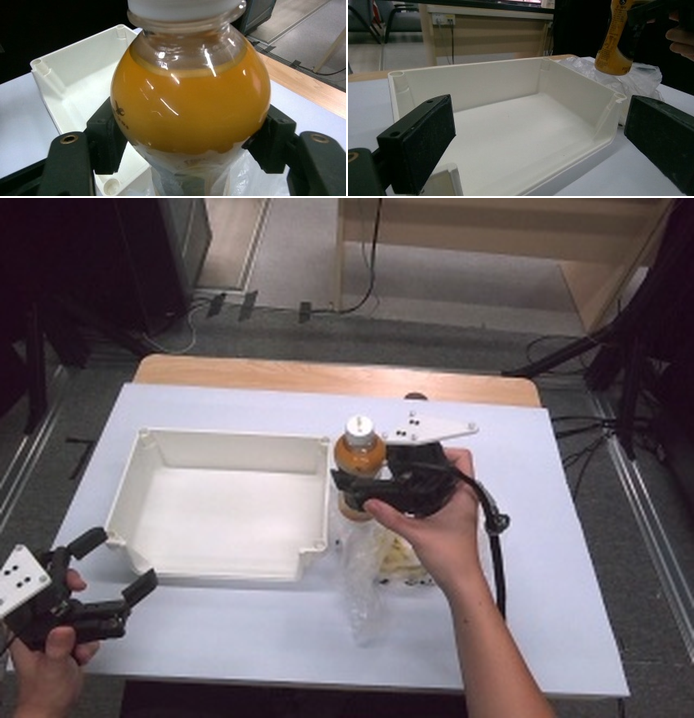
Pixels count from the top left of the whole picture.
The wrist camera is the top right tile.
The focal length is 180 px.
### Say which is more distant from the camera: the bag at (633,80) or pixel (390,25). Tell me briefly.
Pixel (390,25), by depth.

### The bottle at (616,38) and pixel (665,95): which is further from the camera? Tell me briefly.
Probably pixel (665,95).

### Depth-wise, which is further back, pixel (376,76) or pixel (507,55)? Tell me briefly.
Pixel (507,55) is the more distant one.

